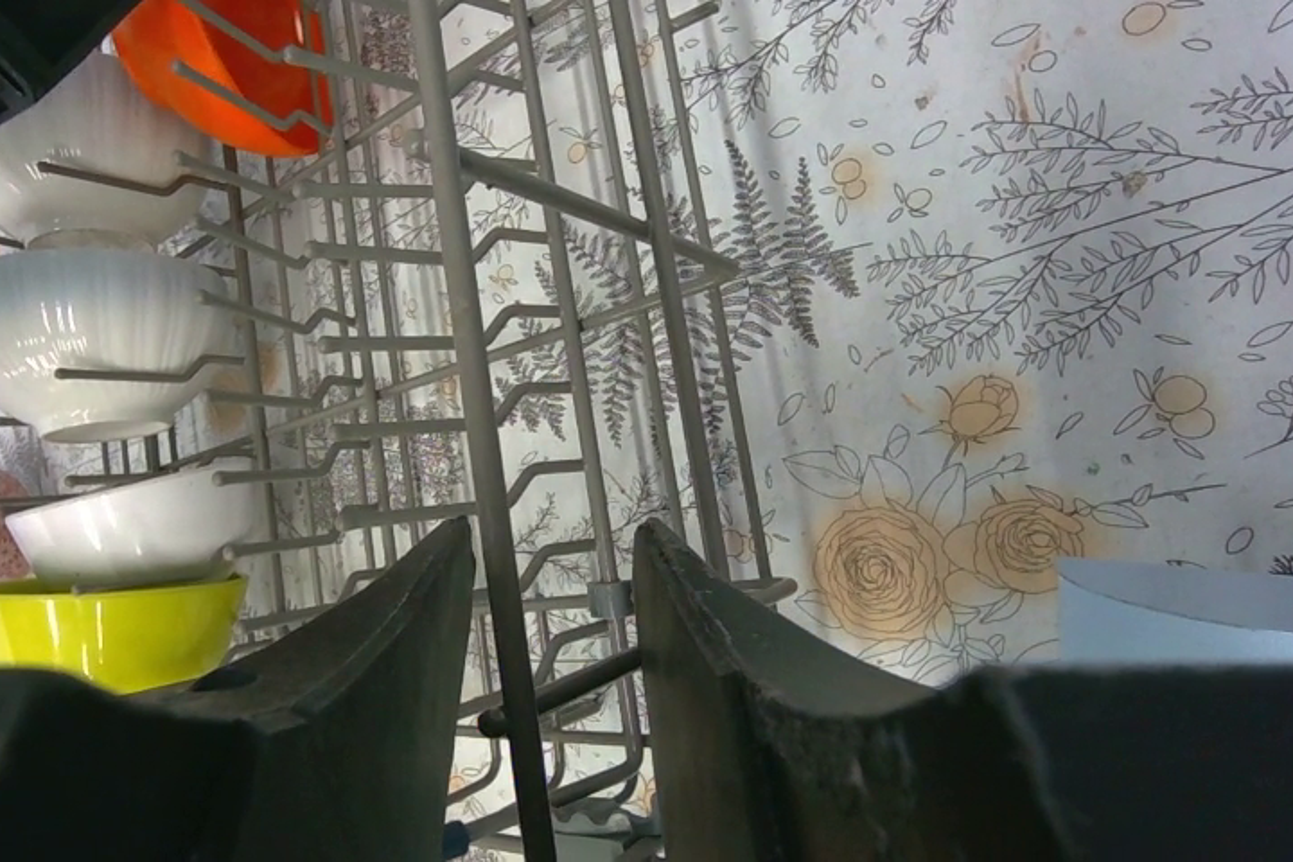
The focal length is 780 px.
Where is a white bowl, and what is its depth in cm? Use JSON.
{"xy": [96, 309], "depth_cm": 31.1}
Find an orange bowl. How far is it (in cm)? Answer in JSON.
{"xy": [185, 36], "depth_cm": 28.0}
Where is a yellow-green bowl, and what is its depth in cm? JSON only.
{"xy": [137, 638], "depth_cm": 30.9}
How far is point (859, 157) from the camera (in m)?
0.24
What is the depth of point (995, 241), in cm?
21.8
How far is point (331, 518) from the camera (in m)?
0.40
